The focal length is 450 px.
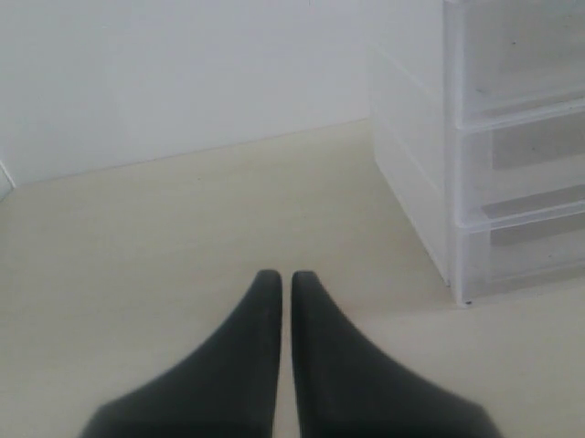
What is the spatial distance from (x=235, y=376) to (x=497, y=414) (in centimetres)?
25.3

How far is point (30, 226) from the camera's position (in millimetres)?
545

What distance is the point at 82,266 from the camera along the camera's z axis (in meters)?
0.451

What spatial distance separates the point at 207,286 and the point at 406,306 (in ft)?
0.553

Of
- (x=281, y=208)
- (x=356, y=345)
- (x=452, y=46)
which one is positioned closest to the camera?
(x=356, y=345)

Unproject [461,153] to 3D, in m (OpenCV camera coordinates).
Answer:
(0.103, -0.027, 0.273)

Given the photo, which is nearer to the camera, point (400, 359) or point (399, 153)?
point (400, 359)

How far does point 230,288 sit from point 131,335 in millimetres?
85

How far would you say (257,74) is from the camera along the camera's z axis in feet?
1.950

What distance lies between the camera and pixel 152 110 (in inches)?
23.99

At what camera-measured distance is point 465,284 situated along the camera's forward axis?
0.327m

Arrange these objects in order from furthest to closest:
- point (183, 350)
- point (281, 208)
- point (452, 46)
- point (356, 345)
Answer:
point (281, 208) > point (183, 350) > point (452, 46) > point (356, 345)

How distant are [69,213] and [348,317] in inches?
15.38

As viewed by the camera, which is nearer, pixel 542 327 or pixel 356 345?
pixel 356 345

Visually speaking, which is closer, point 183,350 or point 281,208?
point 183,350

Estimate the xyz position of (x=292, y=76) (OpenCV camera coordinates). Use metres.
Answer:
(0.003, -0.163, 0.599)

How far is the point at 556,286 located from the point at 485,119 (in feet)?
0.505

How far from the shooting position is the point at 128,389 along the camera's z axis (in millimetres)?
317

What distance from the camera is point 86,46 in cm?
56.0

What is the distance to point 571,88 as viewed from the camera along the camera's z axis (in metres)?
0.259

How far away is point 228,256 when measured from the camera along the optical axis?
0.423 m

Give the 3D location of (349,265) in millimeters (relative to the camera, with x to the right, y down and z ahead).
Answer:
(50, 58, 386)

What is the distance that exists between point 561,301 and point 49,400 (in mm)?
366
